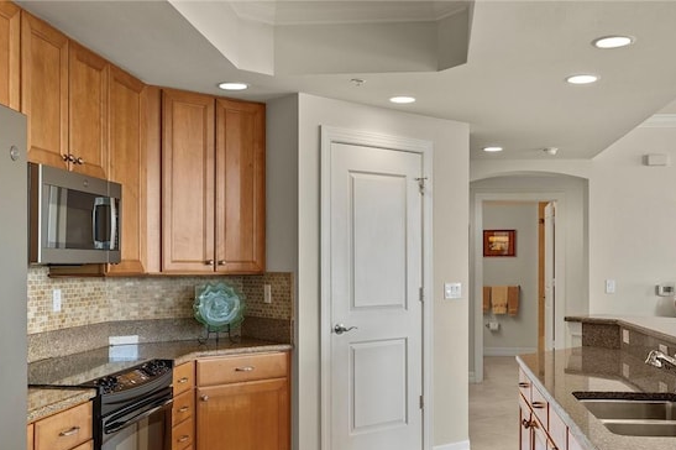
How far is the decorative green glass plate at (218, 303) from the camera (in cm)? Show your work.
Endpoints: (192, 306), (244, 306)
Real size ≈ 30.1 cm
Apparent size = 244 − 192 = 52 px
Focal length ≈ 670 px
Depth = focal length × real size ÷ apparent size = 670 × 30.1 ÷ 52 = 387.8 cm
